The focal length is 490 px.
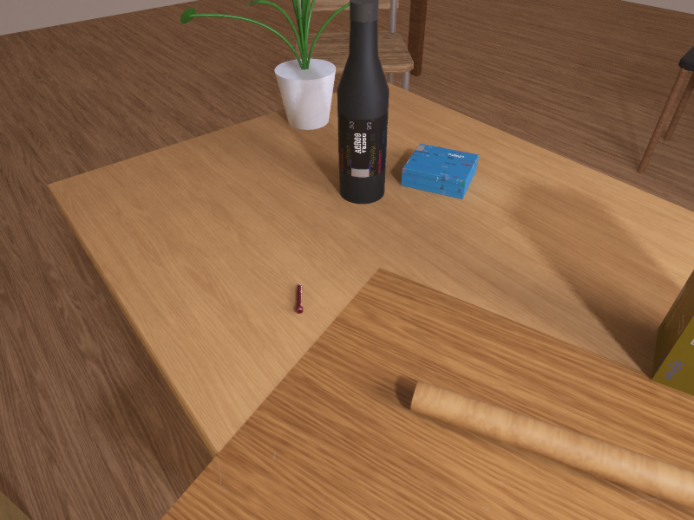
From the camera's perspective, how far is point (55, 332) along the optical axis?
142.0 centimetres

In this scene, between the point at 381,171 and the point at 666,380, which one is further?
the point at 381,171

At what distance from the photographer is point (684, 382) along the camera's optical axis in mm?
405

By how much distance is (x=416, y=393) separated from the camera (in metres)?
0.386

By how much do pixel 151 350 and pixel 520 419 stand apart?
1.068ft

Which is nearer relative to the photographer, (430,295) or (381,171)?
(430,295)

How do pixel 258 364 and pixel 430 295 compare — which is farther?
pixel 430 295

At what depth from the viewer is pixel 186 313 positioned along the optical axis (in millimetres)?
488

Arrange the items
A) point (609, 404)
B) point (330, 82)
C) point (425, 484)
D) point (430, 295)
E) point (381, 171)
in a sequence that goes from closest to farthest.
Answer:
point (425, 484) → point (609, 404) → point (430, 295) → point (381, 171) → point (330, 82)

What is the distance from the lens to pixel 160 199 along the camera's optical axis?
2.113ft

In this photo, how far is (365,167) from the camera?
1.957ft

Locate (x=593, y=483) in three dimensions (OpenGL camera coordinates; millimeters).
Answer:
(179, -162, -355)

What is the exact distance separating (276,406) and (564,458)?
22.3 centimetres

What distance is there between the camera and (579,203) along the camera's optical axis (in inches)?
24.70

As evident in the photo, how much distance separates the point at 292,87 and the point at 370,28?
25.7 centimetres

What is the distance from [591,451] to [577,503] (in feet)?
0.124

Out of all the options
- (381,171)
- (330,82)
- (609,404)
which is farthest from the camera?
(330,82)

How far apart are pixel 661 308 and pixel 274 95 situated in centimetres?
253.7

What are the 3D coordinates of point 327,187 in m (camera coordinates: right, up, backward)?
(-0.026, 0.098, -0.662)

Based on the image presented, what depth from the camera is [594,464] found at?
0.345 metres

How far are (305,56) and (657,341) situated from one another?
0.599m

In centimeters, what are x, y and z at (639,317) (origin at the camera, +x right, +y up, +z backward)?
(28.5, -5.6, -47.7)

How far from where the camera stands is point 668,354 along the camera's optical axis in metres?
0.398
